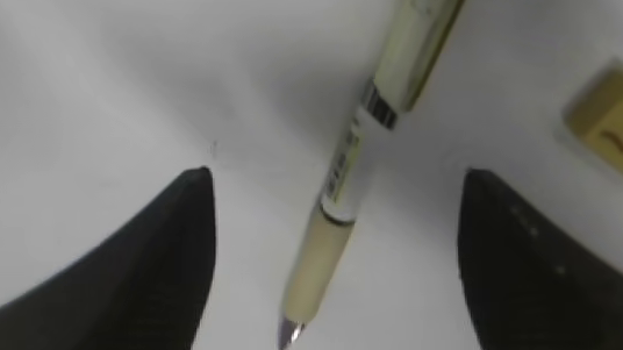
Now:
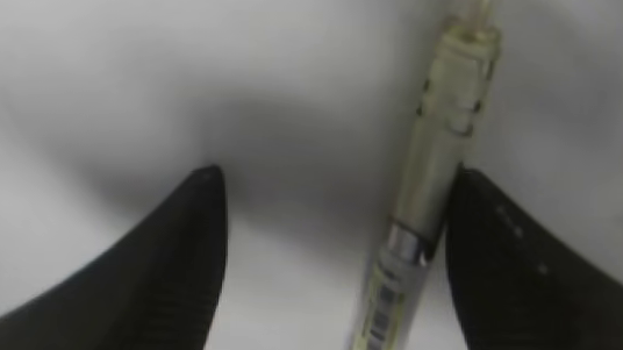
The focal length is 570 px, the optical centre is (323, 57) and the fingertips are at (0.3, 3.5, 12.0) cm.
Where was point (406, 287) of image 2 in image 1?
[362, 134]
